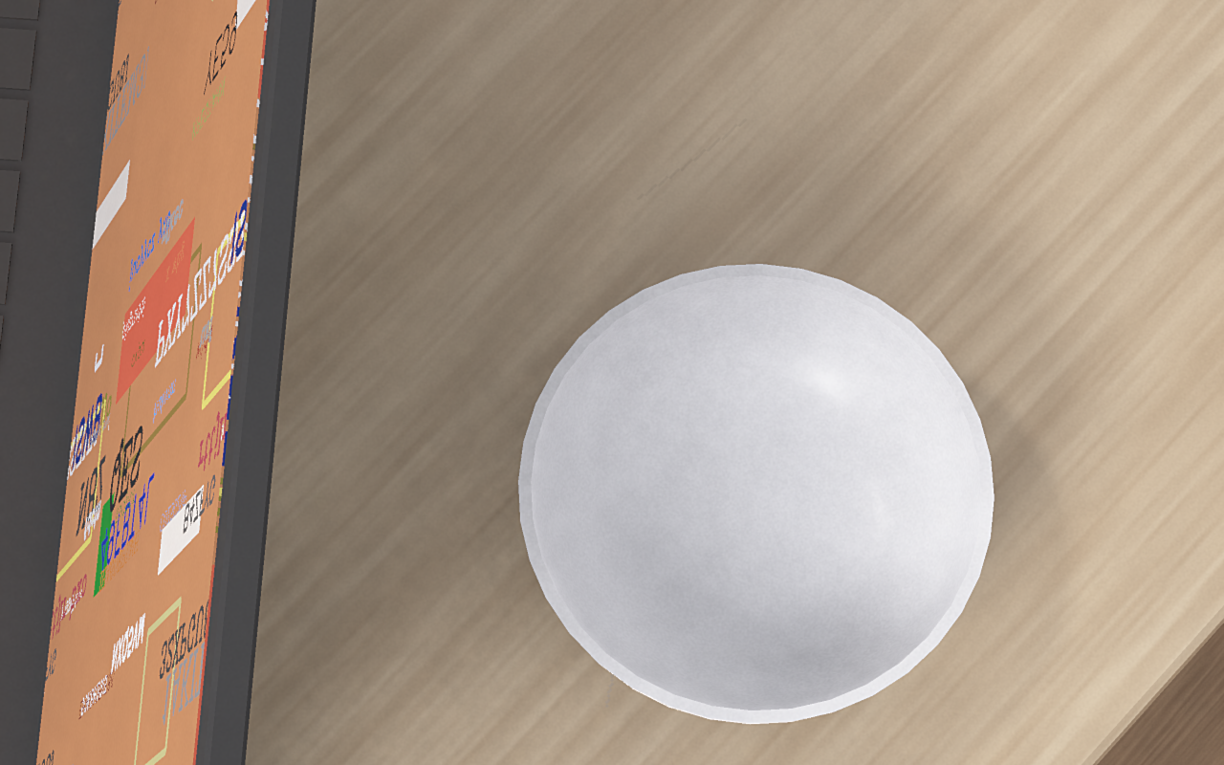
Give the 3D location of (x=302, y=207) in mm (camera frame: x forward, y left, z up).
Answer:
(1023, 79, 45)

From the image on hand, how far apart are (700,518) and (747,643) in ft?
0.110

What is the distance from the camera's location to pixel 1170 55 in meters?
1.039

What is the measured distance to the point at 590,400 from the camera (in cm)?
99.0

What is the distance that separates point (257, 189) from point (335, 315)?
0.215 metres

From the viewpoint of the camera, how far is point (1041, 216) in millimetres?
1026

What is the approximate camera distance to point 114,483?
2.987 feet

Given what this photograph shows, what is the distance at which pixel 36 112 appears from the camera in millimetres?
1014

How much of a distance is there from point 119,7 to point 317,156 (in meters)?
0.063

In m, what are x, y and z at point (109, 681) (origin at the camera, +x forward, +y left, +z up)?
(0.877, 0.109, -0.065)

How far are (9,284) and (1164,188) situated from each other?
0.962ft

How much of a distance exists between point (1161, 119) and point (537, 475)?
0.192 m

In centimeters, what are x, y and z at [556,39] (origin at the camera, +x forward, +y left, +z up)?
(103.7, 1.4, 8.8)

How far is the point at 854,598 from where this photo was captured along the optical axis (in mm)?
991

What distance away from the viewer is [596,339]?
0.979 meters

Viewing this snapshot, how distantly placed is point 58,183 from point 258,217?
0.732 feet

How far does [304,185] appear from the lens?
1.024 meters

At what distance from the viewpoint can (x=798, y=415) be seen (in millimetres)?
1005
